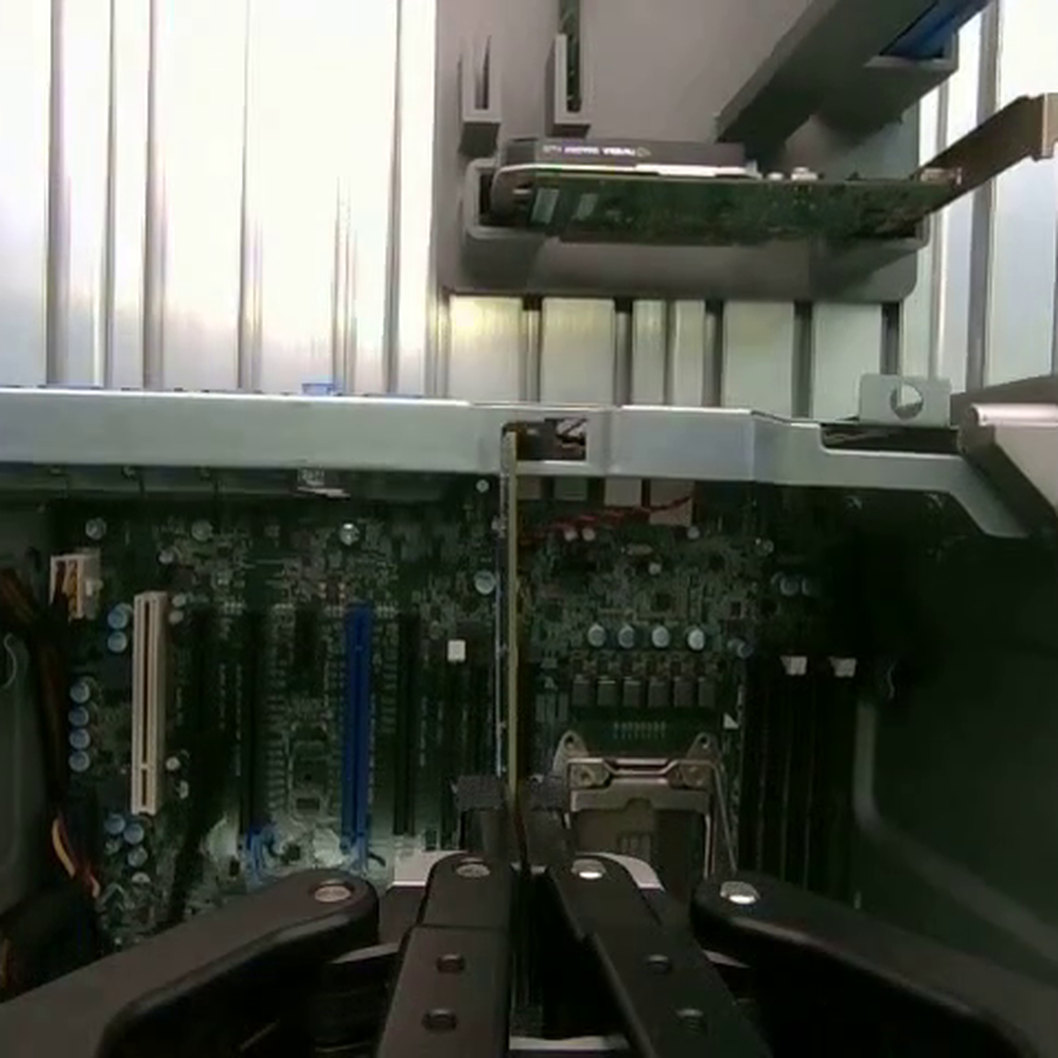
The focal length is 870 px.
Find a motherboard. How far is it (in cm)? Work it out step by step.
Location: (287, 660)
Edges: (70, 727), (743, 678)
Size in pixels = √((743 − 70)² + (727 − 678)²) = 675 px
Real size ≈ 27.3 cm
Depth = focal length × real size ÷ size in pixels = 870 × 27.3 ÷ 675 = 35.2 cm
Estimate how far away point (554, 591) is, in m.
0.355
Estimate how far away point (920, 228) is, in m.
0.326
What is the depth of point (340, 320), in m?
0.364
